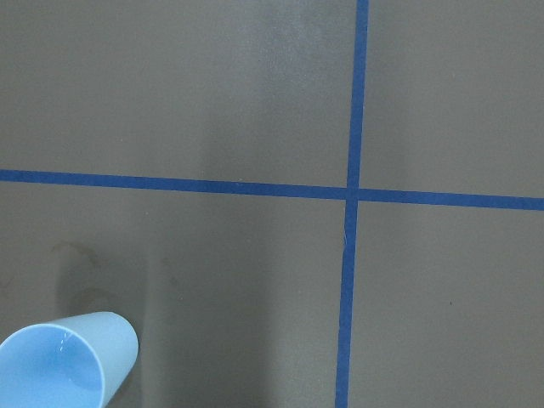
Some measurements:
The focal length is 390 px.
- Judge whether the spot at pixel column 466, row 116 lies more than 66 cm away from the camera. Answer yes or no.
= no
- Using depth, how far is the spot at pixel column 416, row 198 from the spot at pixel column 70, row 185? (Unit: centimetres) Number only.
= 28.8
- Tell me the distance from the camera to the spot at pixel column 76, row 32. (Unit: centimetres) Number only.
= 33.6
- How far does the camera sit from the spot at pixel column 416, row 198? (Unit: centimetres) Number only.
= 32.0
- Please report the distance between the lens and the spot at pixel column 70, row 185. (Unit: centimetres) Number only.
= 33.1
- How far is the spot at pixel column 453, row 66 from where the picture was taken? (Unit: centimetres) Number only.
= 32.3
